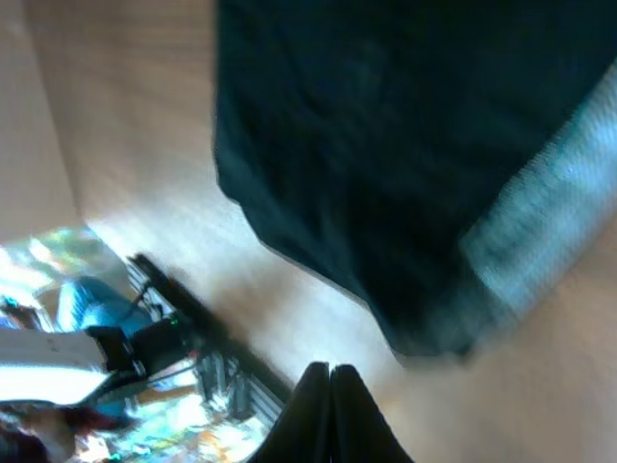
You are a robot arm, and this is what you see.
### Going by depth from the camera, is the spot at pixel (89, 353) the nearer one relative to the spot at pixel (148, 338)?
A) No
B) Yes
B

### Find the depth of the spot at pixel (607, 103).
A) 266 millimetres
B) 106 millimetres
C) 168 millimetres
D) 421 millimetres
C

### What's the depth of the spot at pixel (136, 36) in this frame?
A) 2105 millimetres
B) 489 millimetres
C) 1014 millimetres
B

